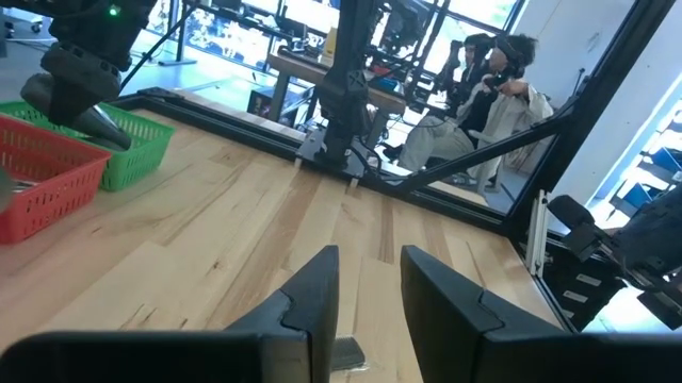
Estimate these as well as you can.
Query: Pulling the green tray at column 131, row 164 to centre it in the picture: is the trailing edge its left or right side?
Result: left
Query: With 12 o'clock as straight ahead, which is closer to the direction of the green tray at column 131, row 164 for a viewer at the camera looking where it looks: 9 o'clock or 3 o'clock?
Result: 9 o'clock
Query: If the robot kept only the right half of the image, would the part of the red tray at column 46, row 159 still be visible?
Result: no
